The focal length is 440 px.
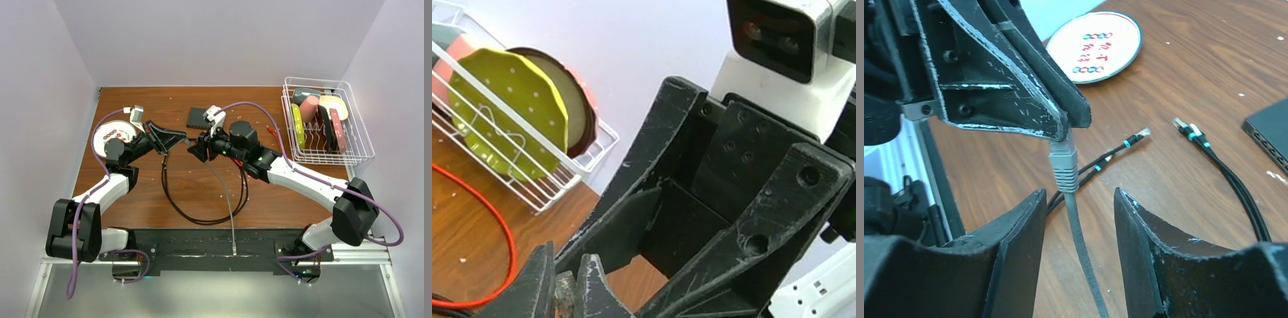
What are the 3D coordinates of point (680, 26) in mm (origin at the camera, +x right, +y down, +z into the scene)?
(62, -234, 798)

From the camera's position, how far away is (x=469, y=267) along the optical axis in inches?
18.56

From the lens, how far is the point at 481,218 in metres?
0.55

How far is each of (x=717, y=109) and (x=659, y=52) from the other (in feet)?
2.07

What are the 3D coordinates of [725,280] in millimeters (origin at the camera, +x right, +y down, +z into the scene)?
(31, 48, 172)

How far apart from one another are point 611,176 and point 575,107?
0.28 meters

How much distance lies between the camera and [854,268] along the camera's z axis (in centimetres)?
52.8

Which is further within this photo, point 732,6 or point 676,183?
point 676,183

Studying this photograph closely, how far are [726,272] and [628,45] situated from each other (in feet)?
2.30

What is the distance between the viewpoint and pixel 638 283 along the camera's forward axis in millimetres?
689

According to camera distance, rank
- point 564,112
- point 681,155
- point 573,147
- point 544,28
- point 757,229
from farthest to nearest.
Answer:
point 544,28 > point 573,147 > point 564,112 > point 681,155 > point 757,229

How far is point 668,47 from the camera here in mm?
811

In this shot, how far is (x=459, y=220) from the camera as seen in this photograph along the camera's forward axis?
51.8cm

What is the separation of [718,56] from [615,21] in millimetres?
196

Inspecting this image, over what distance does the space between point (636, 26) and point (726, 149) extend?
2.134ft

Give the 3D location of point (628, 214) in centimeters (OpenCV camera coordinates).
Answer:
(-0.8, 2.7, 20.6)

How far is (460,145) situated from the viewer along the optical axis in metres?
0.61

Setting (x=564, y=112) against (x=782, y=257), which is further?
(x=564, y=112)

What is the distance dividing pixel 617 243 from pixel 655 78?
2.122 ft

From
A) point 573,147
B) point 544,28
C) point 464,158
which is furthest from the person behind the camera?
point 544,28

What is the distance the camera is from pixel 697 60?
2.655 feet

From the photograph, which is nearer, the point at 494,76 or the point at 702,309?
the point at 702,309

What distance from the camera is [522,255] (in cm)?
54.8
